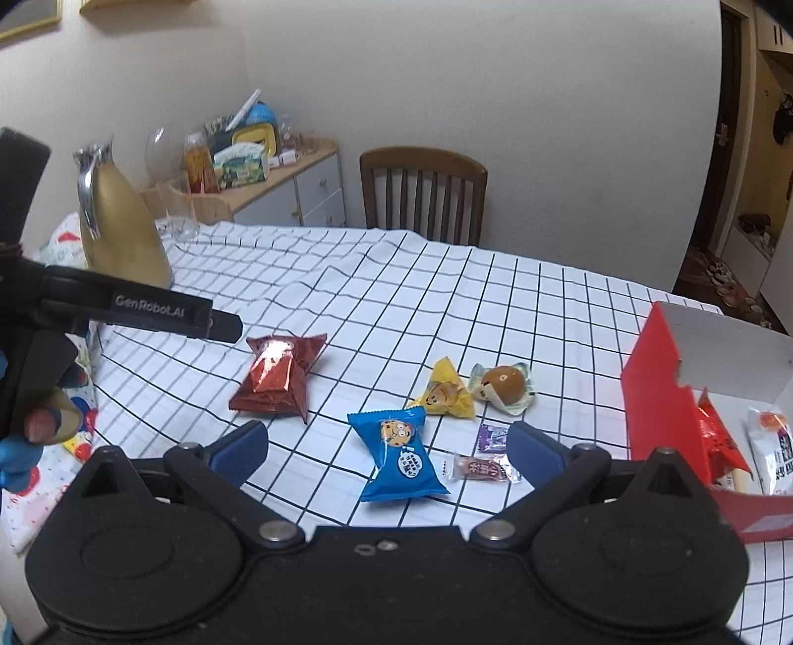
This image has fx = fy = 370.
Input: Relative to the shiny brown Oreo packet near (281,375), which way is the wrapped round bun near (503,387) in the photo: right or left? Return JSON.
Output: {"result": "right"}
Input: Quick one: in the image, is the blue cookie packet near (399,454) right of the red box near (659,397) or left of it? Return JSON.
Output: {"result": "left"}
Input: To reach where the pink wrapped bar near (483,468) sits, must the gold thermos jug near (121,232) move closer to the camera or farther from the camera? Return JSON.
Output: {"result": "closer"}
Input: For a robot that picked up the pink wrapped bar near (483,468), which way would it carry it to reach the red box near (659,397), left or right in the frame? Return JSON.
Output: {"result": "right"}
